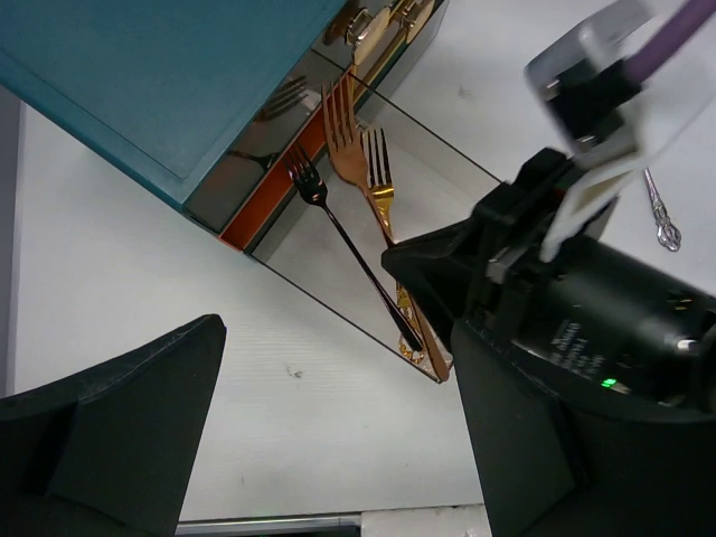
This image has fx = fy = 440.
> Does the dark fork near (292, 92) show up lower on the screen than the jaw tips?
No.
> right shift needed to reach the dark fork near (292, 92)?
No.
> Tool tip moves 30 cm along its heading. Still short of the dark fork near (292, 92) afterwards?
No.
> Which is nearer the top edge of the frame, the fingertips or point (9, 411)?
The fingertips.
